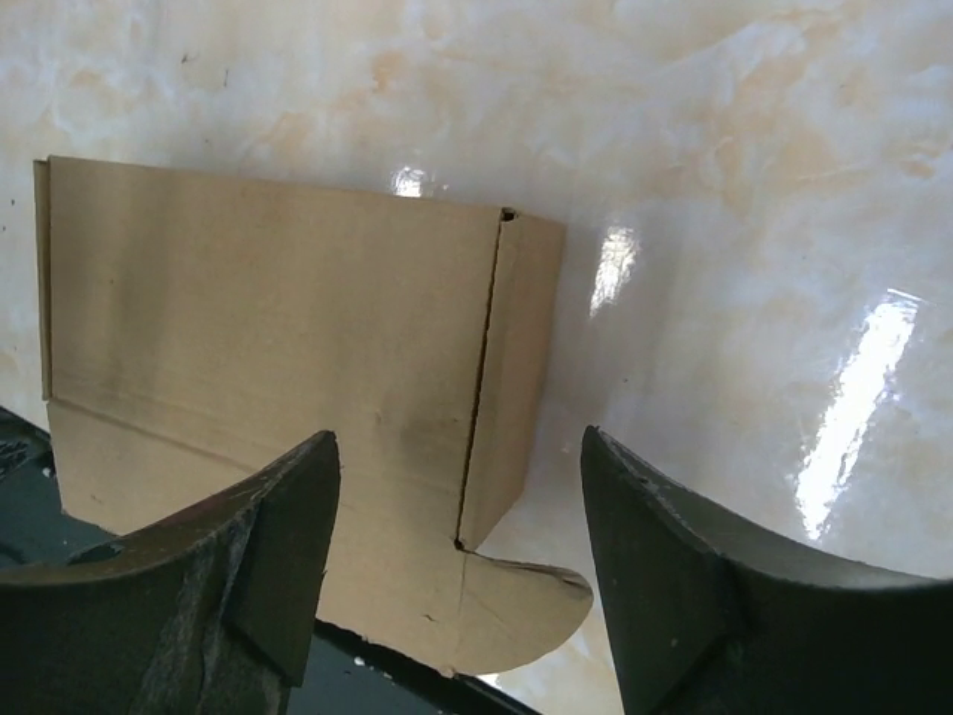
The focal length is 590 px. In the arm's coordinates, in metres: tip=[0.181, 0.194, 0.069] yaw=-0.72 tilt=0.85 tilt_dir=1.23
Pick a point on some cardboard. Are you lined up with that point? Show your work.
Cardboard: pixel (230, 316)
Going straight down, the gripper lands at: (473, 435)
Gap right in the picture ≈ -0.081 m
Gap up in the picture ≈ 0.030 m
Picture right, in the arm's axes = (cos(yaw), sin(yaw)) = (cos(-0.72), sin(-0.72)) = (0.752, -0.659)
Picture up, in the arm's axes = (-sin(yaw), cos(yaw)) = (0.659, 0.752)
Move = gap right × picture right + gap up × picture up = -0.081 × (0.752, -0.659) + 0.030 × (0.659, 0.752) = (-0.041, 0.076) m
Goal = tip + move = (0.181, 0.194) + (-0.041, 0.076) = (0.140, 0.270) m
Length of the move = √((-0.041)² + 0.076²) = 0.086 m
Lined up (within 0.02 m)? 0.086 ≥ 0.02, so no
